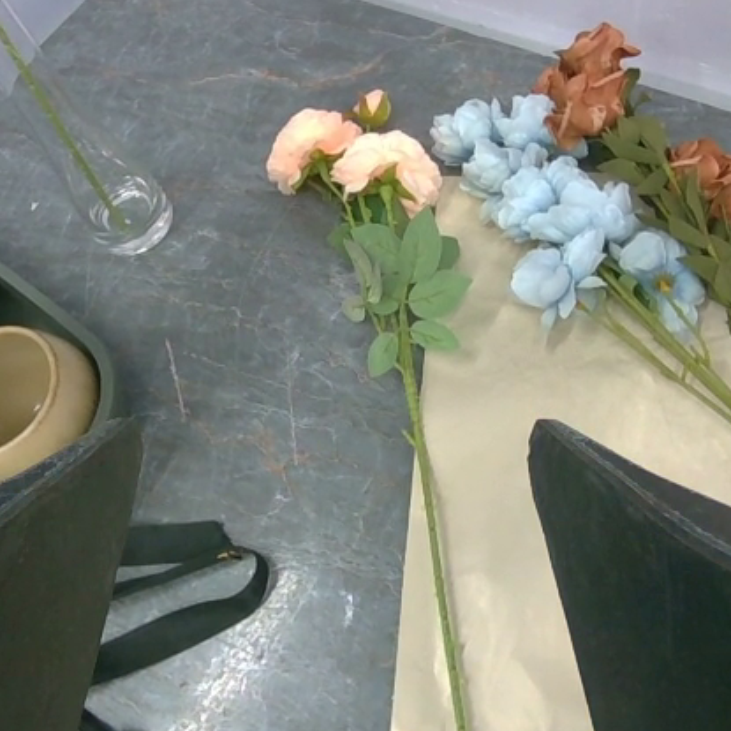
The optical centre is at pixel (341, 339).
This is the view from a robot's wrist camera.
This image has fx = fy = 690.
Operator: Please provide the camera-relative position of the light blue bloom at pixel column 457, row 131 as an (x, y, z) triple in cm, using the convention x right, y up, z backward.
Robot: (8.3, 15.2, -50.0)
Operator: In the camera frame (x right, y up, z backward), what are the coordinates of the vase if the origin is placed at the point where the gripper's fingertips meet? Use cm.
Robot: (-17.5, 13.4, -39.1)
